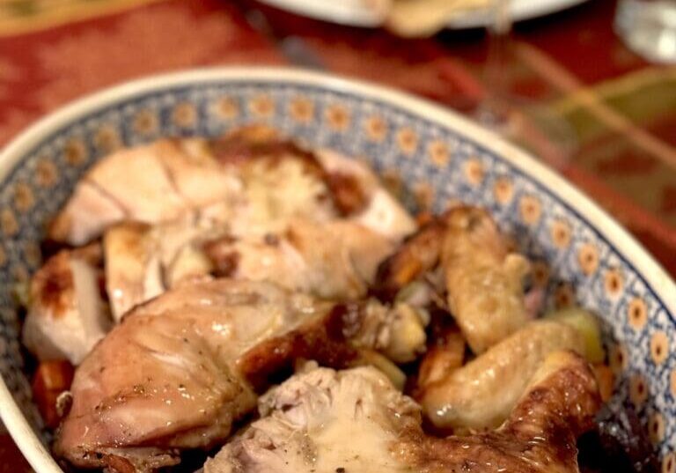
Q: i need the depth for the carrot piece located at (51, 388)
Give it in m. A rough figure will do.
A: 0.44 metres
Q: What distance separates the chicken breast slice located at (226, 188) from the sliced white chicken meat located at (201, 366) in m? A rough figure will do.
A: 0.12 metres
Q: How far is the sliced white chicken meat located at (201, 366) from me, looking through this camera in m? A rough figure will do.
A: 0.40 metres
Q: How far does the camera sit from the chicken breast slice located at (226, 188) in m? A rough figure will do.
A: 0.50 metres
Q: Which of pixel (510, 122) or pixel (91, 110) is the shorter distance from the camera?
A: Pixel (91, 110)
